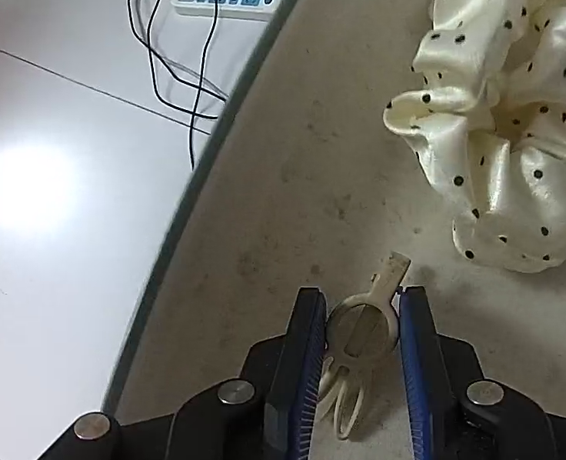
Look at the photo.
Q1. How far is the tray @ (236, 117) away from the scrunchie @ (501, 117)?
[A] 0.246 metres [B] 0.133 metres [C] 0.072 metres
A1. [C] 0.072 metres

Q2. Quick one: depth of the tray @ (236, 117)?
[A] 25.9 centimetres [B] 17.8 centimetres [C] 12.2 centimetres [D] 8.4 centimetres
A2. [C] 12.2 centimetres

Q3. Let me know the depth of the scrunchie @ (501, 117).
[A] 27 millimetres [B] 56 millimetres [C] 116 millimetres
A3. [C] 116 millimetres

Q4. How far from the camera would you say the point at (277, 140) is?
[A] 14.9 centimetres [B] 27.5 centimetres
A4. [A] 14.9 centimetres

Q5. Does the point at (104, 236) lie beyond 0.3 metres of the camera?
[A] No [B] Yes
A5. [B] Yes

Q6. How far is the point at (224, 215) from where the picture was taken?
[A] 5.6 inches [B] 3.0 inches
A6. [A] 5.6 inches

